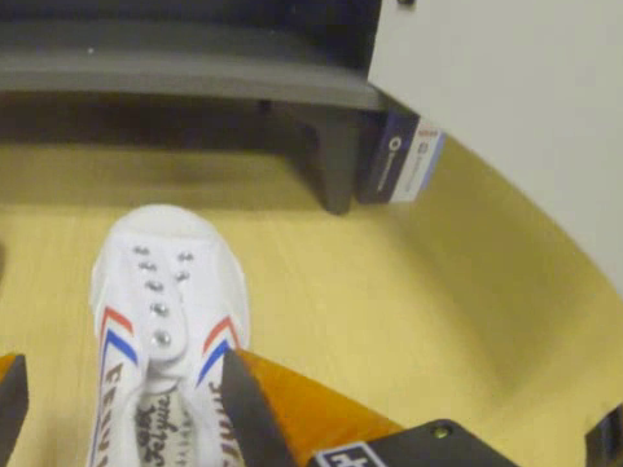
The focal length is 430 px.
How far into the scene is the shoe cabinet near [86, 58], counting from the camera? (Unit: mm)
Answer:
216
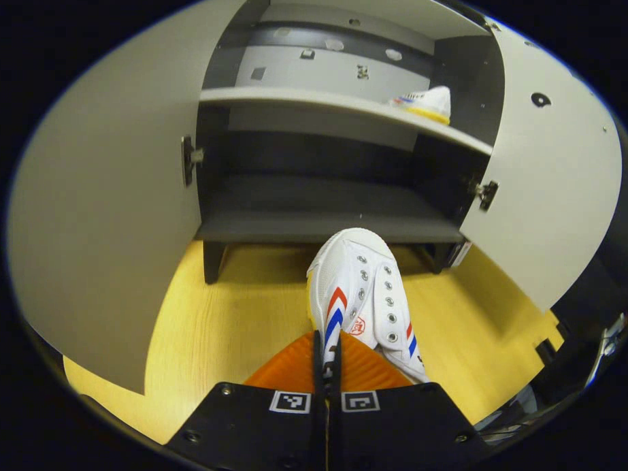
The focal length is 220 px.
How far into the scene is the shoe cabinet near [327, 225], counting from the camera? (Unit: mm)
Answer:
315
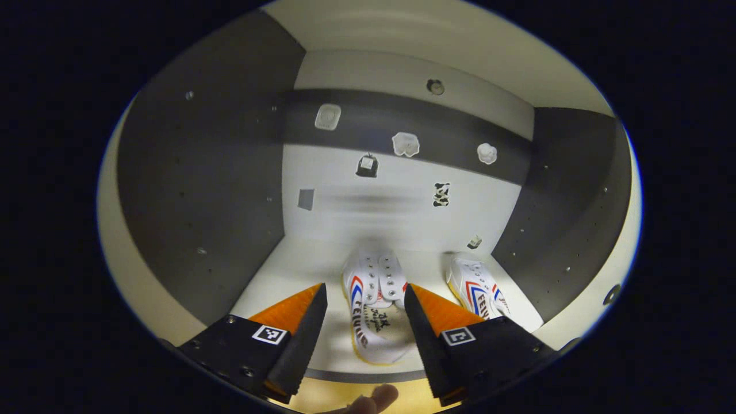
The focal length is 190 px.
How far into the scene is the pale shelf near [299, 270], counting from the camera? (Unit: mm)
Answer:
256
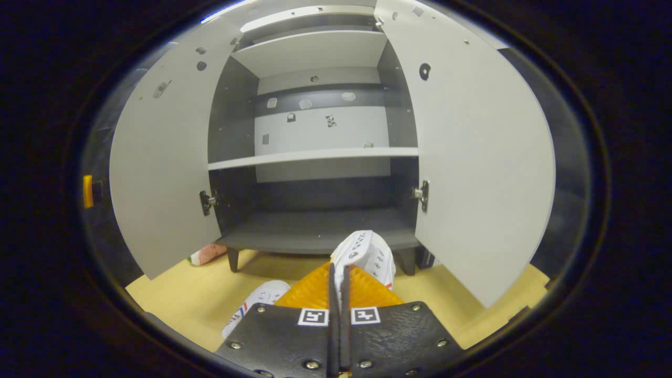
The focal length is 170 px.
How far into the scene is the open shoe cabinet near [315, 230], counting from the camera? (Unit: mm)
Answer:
371
